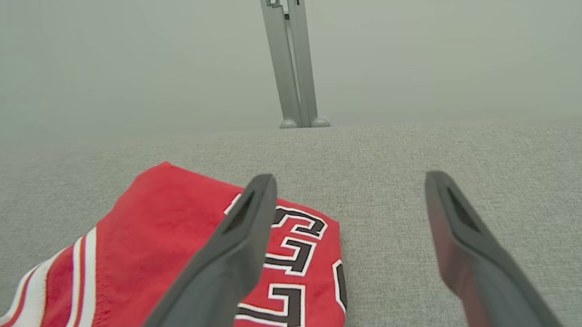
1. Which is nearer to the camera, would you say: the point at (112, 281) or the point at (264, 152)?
the point at (112, 281)
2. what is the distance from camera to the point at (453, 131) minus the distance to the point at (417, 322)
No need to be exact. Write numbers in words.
nineteen centimetres
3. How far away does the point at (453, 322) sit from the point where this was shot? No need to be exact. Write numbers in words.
twenty-two centimetres
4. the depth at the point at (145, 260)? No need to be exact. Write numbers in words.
twenty-four centimetres
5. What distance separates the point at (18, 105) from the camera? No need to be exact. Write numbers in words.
ninety-one centimetres
